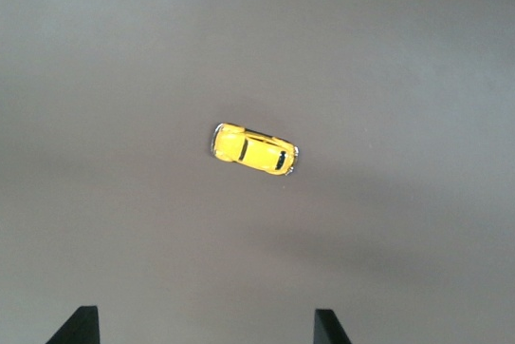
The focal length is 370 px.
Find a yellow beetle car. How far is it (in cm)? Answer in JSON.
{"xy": [236, 143], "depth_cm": 46.7}
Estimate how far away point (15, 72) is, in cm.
46.8
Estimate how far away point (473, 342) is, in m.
0.58
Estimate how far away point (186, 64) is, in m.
0.47
